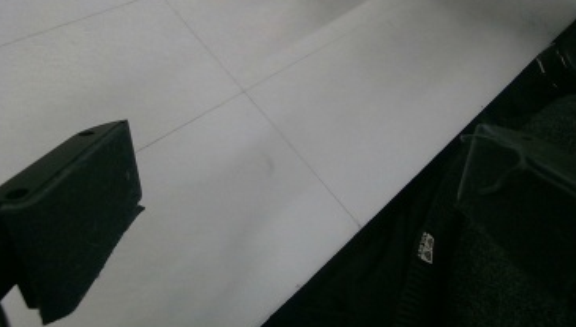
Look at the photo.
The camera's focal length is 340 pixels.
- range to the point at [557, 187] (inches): 2.5
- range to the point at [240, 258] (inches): 6.7
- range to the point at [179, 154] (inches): 7.2
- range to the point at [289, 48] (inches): 9.3
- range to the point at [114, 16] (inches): 8.2
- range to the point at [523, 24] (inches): 13.1
